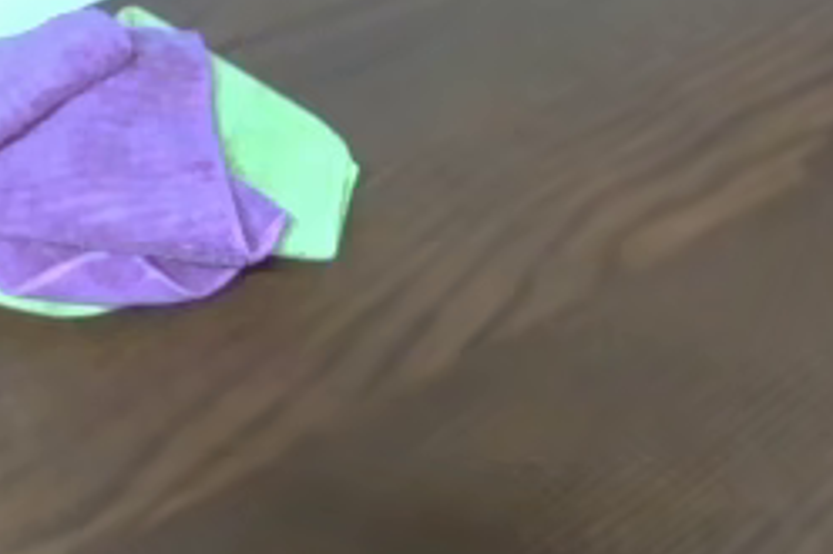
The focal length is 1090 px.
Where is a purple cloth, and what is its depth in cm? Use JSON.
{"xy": [35, 135], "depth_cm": 45.2}
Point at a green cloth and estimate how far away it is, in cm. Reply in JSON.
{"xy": [287, 152], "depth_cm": 48.5}
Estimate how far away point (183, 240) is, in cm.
44.4
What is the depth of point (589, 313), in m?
0.443
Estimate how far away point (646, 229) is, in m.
0.466
